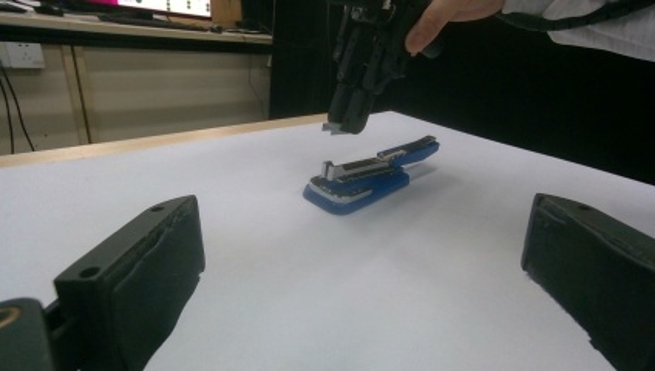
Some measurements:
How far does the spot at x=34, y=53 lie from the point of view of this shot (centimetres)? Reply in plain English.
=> The photo places the spot at x=34, y=53 at a depth of 116.7 cm.
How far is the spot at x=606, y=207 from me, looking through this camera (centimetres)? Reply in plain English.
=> From where the picture was taken, the spot at x=606, y=207 is about 42.8 cm away.
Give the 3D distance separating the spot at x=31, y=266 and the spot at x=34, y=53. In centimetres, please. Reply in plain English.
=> As the crow flies, the spot at x=31, y=266 to the spot at x=34, y=53 is 137.0 cm.
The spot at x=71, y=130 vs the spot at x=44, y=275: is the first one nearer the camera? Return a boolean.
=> false
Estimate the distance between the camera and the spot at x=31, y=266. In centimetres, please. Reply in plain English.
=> Relative to the camera, the spot at x=31, y=266 sits at a depth of 21.2 cm.
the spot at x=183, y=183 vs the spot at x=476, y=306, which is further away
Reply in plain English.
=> Depth comparison of the spot at x=183, y=183 and the spot at x=476, y=306: the farther is the spot at x=183, y=183.
